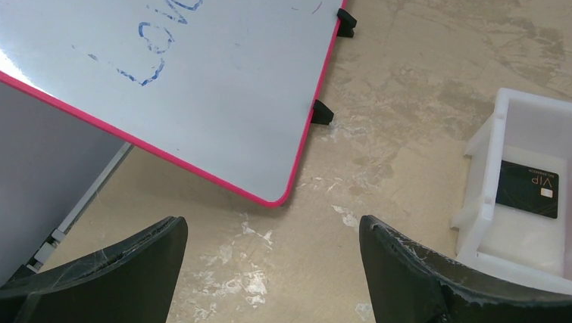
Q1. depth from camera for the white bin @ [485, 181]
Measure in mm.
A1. The white bin @ [485, 181] appears at a camera distance of 281 millimetres.

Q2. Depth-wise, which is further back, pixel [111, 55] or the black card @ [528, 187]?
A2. As for pixel [111, 55] and the black card @ [528, 187], the farther away is the black card @ [528, 187].

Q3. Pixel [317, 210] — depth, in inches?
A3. Measured from the camera, pixel [317, 210] is 14.3 inches away.

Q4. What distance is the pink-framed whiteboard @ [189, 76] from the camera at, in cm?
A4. The pink-framed whiteboard @ [189, 76] is at a depth of 29.9 centimetres.

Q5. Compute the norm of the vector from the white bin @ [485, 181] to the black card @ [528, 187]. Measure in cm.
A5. Taking depth into account, the white bin @ [485, 181] and the black card @ [528, 187] are 11.0 centimetres apart.

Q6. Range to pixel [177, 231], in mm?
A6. The z-distance from the camera to pixel [177, 231] is 135 millimetres.

